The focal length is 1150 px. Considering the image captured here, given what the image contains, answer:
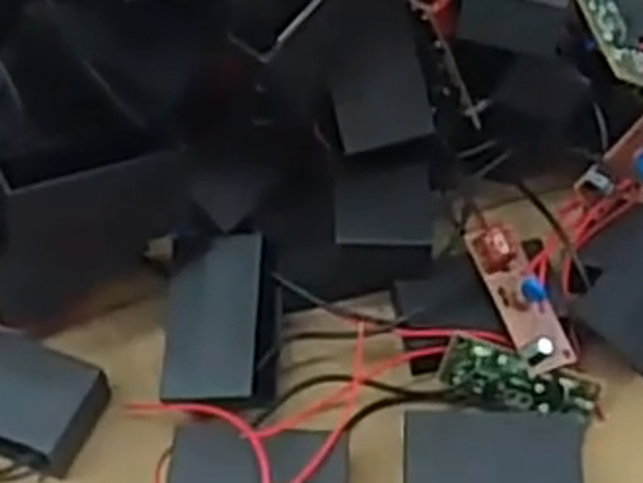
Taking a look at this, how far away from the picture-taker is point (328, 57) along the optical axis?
328mm

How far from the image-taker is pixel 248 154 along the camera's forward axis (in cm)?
36.6

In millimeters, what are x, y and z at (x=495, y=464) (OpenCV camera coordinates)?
(48, 60, 314)

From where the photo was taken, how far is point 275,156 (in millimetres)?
369

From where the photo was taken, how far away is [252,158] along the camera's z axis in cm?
36.6

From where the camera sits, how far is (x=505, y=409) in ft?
1.083

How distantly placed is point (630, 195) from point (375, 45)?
0.296ft

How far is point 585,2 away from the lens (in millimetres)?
325

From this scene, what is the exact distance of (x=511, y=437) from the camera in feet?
1.053

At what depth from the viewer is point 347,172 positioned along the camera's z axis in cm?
34.2

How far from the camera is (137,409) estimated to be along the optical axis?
0.341 meters

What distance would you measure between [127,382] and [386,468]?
0.081m

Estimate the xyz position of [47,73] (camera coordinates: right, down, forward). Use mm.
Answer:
(-73, -45, 307)

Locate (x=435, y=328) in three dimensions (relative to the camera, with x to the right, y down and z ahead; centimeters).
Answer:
(3.3, 2.5, 32.9)
